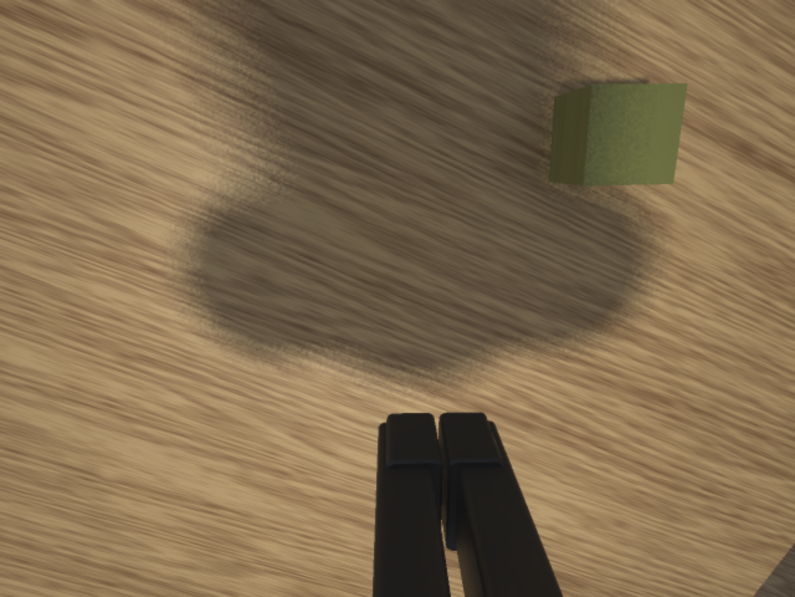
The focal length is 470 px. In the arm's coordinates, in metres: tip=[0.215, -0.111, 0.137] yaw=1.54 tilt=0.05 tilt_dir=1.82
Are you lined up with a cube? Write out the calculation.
Cube: at (616, 134)
Where the gripper would land: (405, 324)
Error right in the image ≈ 0.063 m
Error up in the image ≈ 0.070 m
Image right, in the arm's axes = (cos(yaw), sin(yaw)) = (cos(1.54), sin(1.54)) = (0.031, 1.000)
Image up, in the arm's axes = (-sin(yaw), cos(yaw)) = (-1.000, 0.031)
Move = error right * image right + error up * image up = 0.063 * (0.031, 1.000) + 0.070 * (-1.000, 0.031) = (-0.068, 0.065) m
Goal = tip + move = (0.215, -0.111) + (-0.068, 0.065) = (0.147, -0.046) m
Length of the move = sqrt((-0.068)^2 + 0.065^2) = 0.094 m
Lined up (within 0.02 m)? 0.094 >= 0.02, so no
